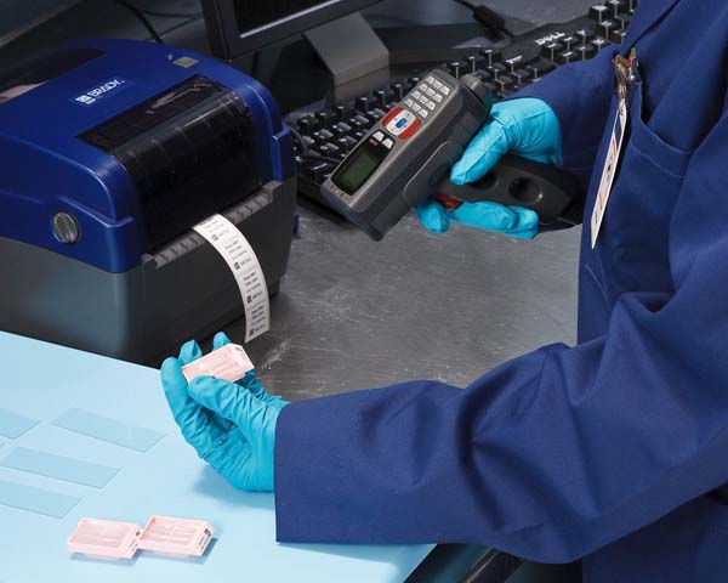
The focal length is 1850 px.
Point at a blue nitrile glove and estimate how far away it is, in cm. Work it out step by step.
Position in the image: (225, 419)
Edges: (178, 357), (272, 490)
Span in pixels = √((272 − 178)² + (490 − 357)²) = 163 px
True span ≈ 9.7 cm
Distance = focal length × true span ÷ span in pixels = 1850 × 9.7 ÷ 163 = 110.1 cm
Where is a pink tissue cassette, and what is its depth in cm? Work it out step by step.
Position in the image: (176, 536)
Edges: (141, 536), (211, 537)
Span in pixels = √((211 − 141)² + (537 − 536)²) = 70 px
True span ≈ 4.1 cm
Distance = focal length × true span ÷ span in pixels = 1850 × 4.1 ÷ 70 = 108.4 cm
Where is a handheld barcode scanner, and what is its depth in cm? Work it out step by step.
Position in the image: (431, 157)
Edges: (343, 159), (576, 181)
Span in pixels = √((576 − 343)² + (181 − 159)²) = 234 px
True span ≈ 15.8 cm
Distance = focal length × true span ÷ span in pixels = 1850 × 15.8 ÷ 234 = 124.9 cm
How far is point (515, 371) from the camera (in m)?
1.09
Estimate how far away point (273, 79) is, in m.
1.70
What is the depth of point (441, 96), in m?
1.26
